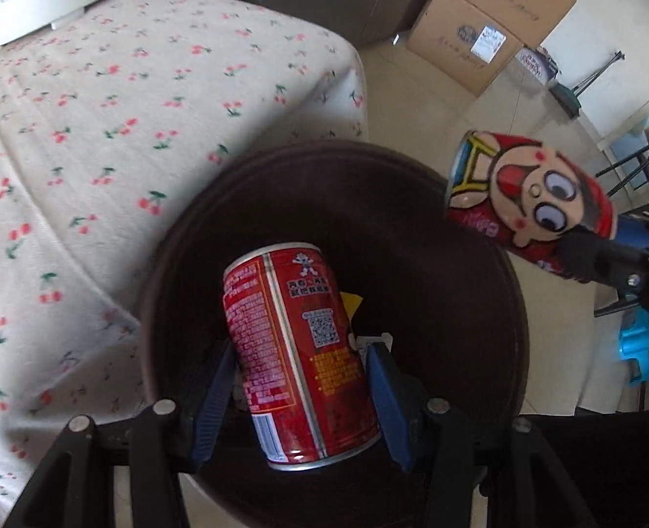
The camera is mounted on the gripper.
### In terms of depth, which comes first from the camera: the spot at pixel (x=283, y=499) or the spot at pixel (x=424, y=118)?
The spot at pixel (x=283, y=499)

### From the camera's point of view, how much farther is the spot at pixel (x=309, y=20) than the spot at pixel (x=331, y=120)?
~0.181 m

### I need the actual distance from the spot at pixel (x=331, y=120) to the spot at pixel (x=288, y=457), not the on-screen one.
~0.241 m

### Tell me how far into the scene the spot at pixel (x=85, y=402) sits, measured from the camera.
~0.114 m

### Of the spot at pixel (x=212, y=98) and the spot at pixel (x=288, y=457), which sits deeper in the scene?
The spot at pixel (x=212, y=98)

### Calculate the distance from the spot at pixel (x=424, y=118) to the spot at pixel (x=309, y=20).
~0.394 m

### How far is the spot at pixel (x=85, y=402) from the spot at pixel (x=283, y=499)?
~0.125 m

